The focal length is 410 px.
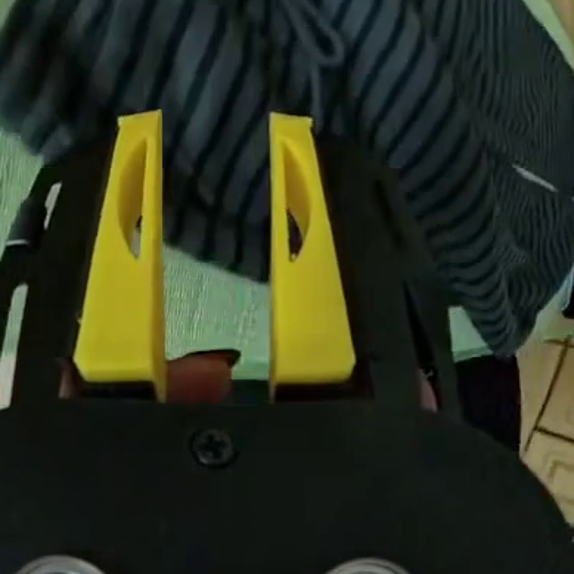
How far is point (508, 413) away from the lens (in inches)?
27.17

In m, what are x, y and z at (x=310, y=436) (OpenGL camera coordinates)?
(0.004, -0.022, -0.061)

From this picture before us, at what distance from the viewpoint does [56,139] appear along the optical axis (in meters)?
0.206

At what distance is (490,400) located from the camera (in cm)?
68.4

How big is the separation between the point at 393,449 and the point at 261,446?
0.061ft

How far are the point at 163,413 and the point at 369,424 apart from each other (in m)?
0.030

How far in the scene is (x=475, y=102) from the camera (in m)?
0.480

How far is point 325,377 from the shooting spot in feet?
0.243

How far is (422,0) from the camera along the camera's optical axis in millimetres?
379

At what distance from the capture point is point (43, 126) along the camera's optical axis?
202 mm

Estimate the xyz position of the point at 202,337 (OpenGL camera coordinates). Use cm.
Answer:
(-6.2, -4.0, -32.1)

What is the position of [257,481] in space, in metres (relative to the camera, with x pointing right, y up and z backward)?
(-0.003, -0.027, -0.056)

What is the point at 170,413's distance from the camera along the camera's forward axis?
0.060 m

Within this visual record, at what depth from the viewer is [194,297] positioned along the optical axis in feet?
1.017

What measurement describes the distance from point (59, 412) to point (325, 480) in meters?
0.038
